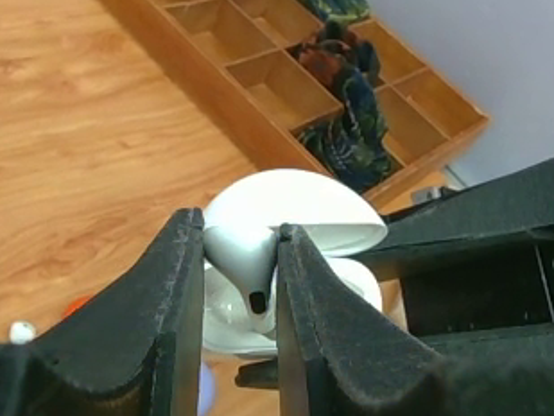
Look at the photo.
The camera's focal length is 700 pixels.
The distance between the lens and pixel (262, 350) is 17.5 cm.
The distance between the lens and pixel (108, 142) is 56.8 cm.
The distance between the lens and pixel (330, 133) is 60.1 cm.
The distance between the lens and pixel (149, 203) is 54.6 cm.
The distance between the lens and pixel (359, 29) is 76.9 cm.
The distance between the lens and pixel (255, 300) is 14.8 cm.
